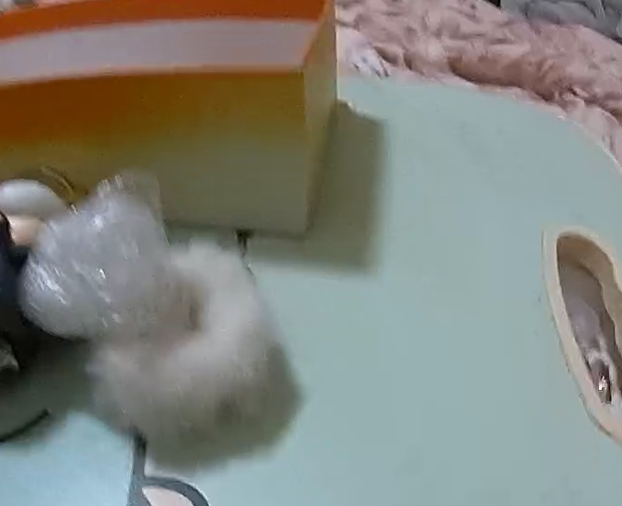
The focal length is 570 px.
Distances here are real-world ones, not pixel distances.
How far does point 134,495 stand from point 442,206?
16.9cm

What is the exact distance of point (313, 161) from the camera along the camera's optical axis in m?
0.211

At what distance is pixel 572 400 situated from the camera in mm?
163

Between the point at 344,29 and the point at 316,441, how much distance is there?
612mm

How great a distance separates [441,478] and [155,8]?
26.7 centimetres

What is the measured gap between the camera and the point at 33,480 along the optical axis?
13.1 centimetres

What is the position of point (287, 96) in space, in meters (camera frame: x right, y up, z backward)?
(-0.005, 0.050, -0.178)

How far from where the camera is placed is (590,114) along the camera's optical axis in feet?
2.512

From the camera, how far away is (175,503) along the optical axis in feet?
0.427

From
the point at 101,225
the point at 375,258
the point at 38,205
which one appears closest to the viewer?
the point at 101,225

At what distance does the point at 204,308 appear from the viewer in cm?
15.0

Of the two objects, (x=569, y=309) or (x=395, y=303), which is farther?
(x=569, y=309)

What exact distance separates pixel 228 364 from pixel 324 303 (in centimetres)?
5.7

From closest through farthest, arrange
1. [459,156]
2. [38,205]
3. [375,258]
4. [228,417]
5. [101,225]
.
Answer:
[101,225], [228,417], [38,205], [375,258], [459,156]

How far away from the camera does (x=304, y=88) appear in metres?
0.177

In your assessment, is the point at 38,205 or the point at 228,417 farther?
the point at 38,205

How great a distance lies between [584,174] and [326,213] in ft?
0.484

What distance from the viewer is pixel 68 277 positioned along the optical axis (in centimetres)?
13.2

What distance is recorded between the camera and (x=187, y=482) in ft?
0.444

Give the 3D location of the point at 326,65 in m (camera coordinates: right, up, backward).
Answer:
(0.010, 0.081, -0.238)

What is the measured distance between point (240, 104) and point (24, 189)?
3.22 inches

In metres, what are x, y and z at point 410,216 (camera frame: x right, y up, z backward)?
(0.041, 0.016, -0.231)

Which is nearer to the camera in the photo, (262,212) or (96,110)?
(96,110)
